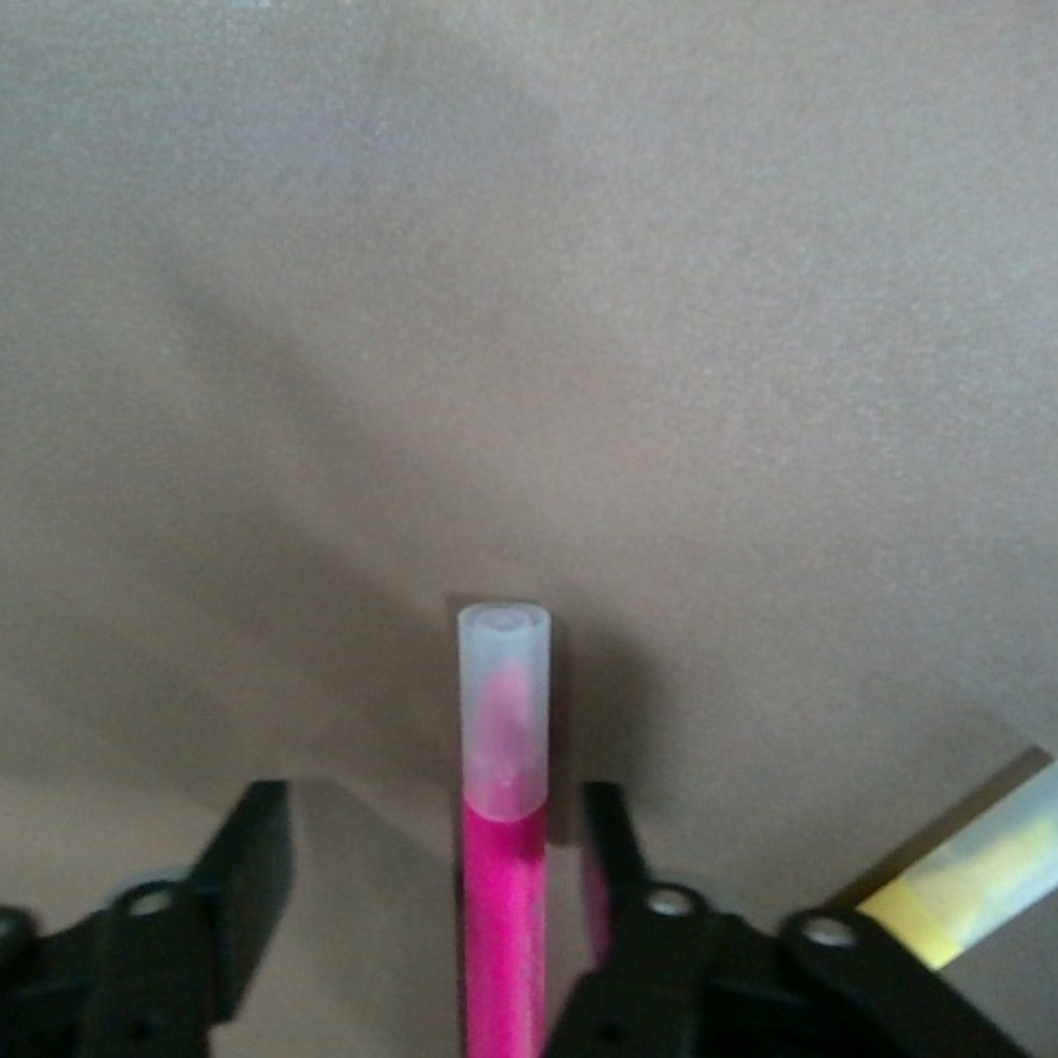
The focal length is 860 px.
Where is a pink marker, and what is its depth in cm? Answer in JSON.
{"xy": [505, 638], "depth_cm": 14.0}
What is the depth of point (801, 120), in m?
0.122
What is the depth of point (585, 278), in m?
0.131
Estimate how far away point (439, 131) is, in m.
0.126
